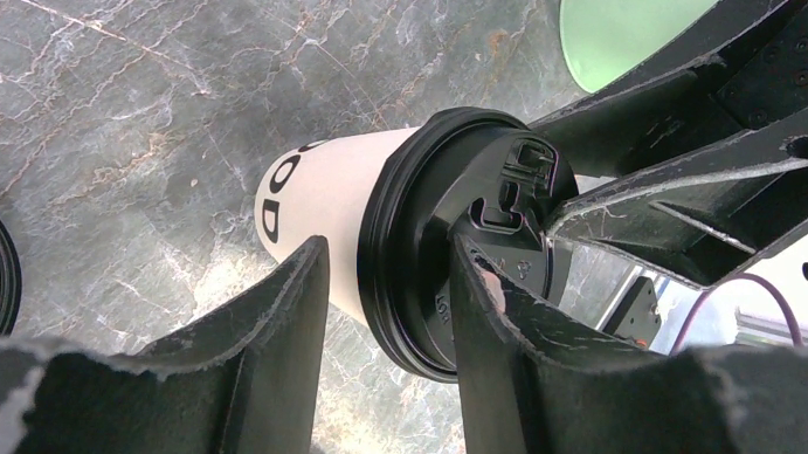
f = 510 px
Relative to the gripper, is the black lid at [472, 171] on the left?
Nope.
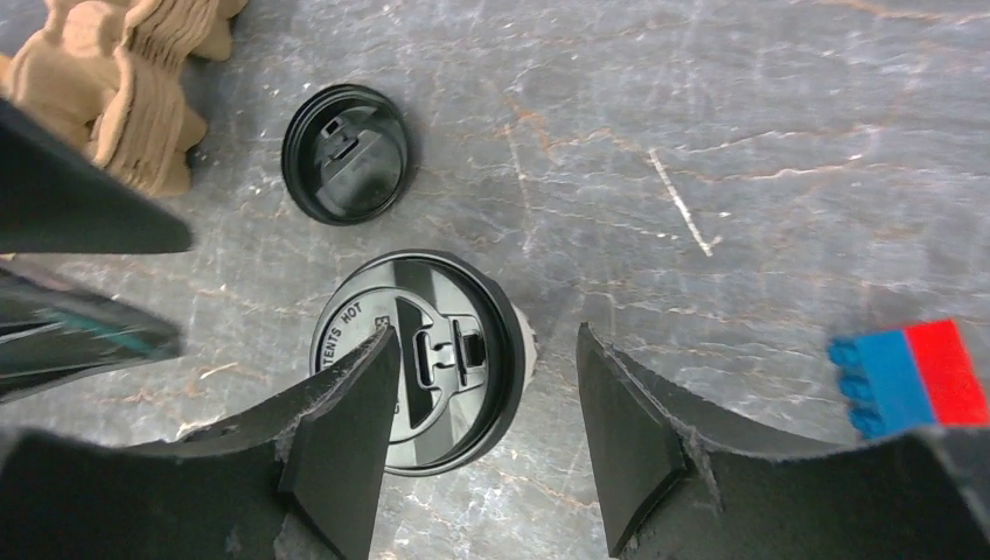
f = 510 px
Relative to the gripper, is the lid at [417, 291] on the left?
Yep.
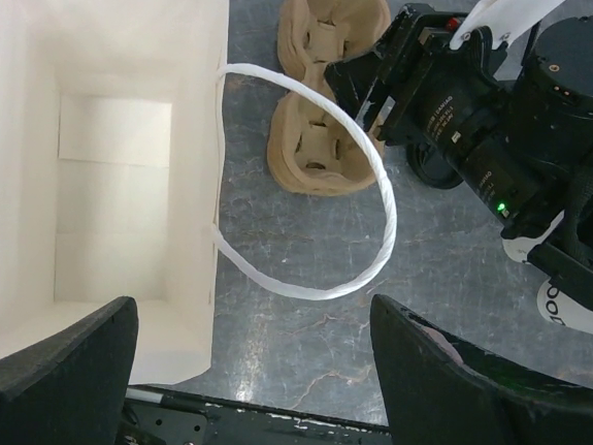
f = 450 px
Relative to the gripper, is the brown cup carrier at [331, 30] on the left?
Nope.
